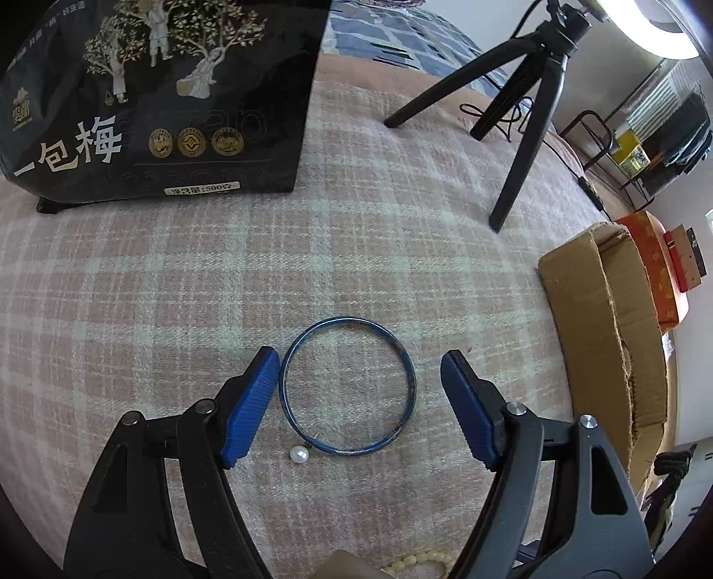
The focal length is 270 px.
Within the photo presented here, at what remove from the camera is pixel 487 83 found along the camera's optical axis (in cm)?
41.5

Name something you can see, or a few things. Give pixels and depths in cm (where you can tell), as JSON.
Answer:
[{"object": "blue bangle", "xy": [346, 385]}, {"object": "blanket", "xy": [178, 285], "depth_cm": 12.1}]

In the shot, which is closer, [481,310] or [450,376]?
[450,376]

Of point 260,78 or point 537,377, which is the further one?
point 537,377

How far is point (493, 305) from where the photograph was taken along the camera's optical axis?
17.2 cm

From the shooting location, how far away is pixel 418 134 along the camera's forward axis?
22.4cm

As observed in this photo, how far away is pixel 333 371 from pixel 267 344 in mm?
35

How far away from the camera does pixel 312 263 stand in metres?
0.15

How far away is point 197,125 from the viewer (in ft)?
0.32

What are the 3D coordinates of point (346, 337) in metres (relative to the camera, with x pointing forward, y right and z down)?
(0.138, -0.005, 0.029)

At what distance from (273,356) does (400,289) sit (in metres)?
0.08

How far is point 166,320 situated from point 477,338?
0.18 m

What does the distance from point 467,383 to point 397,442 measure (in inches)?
2.39

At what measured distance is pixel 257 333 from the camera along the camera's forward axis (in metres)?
0.13

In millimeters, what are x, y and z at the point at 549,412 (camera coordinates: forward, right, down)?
(153, 146, 100)

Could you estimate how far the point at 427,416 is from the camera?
0.435 feet

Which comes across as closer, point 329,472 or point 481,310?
point 329,472

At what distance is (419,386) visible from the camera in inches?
5.42
